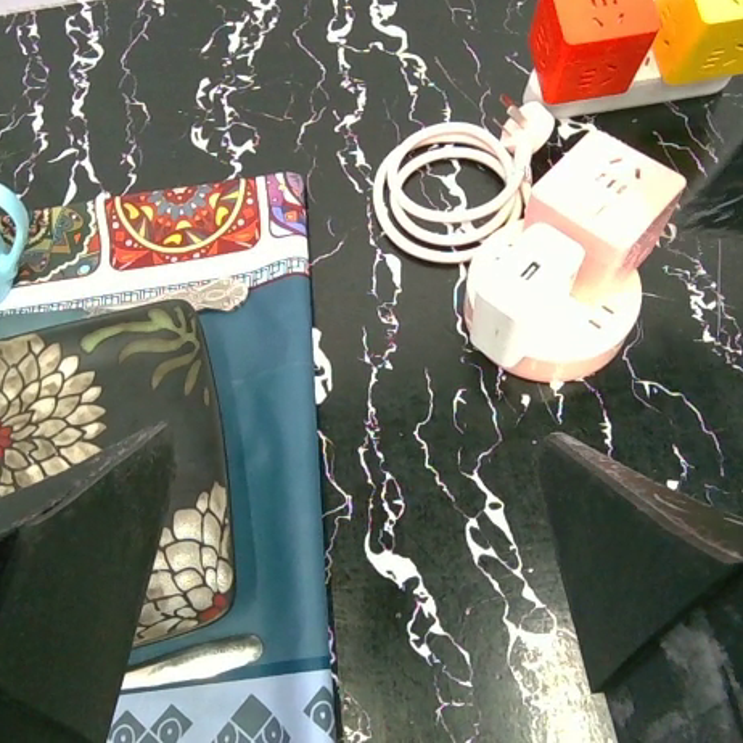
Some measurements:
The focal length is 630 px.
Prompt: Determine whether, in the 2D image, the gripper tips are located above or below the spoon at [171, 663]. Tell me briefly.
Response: In the 2D image, the gripper tips are above the spoon at [171, 663].

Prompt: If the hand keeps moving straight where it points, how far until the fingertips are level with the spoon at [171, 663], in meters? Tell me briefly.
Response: Along the gripper's pointing direction, the spoon at [171, 663] lies ahead of the fingertips by 0.006m.

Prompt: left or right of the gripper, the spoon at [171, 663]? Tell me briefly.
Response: To center on the spoon at [171, 663], the arm must translate left.

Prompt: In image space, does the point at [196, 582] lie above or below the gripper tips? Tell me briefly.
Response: In the camera image, the point at [196, 582] is below the gripper tips.

